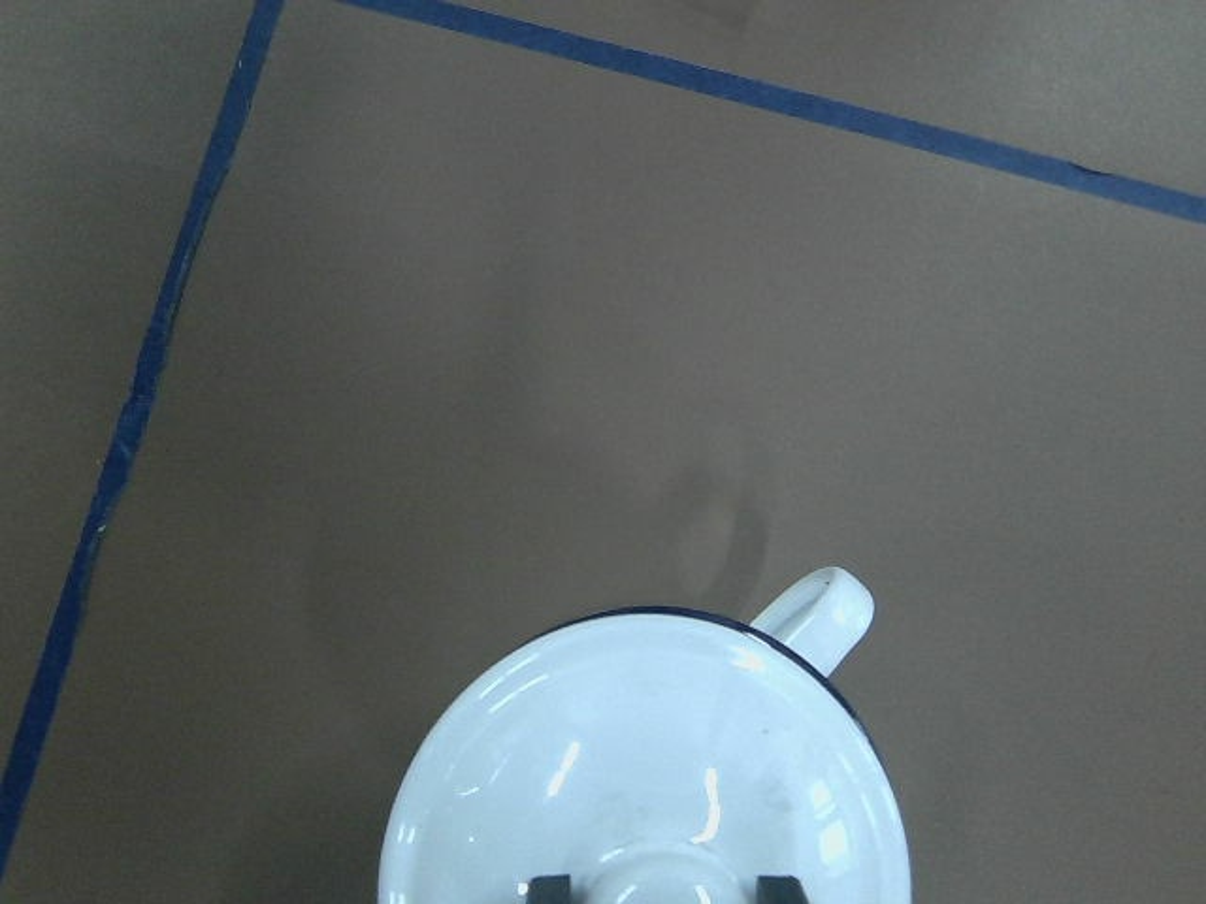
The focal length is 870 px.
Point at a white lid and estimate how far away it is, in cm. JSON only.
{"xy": [641, 773], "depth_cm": 17.5}
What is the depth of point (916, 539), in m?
0.296
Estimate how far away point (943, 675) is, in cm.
29.2
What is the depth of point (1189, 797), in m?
0.290
